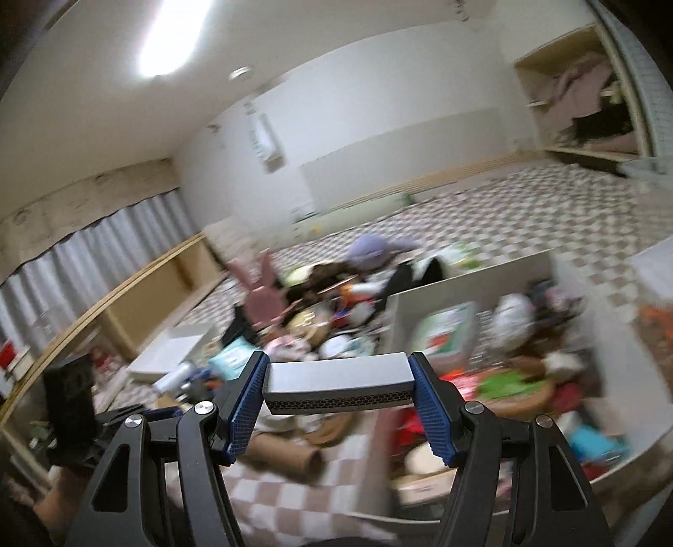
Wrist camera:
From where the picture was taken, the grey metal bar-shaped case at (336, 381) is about ten centimetres away.
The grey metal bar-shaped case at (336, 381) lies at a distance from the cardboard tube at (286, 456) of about twenty-five centimetres.
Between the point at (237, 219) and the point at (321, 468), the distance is one hundred fifty-one centimetres.
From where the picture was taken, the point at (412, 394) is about ten centimetres away.
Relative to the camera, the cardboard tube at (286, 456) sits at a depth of twenty-seven centimetres.
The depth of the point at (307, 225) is one hundred thirty-nine centimetres.
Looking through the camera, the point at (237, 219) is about one hundred forty-eight centimetres away.
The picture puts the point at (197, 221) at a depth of one hundred fifty-eight centimetres.
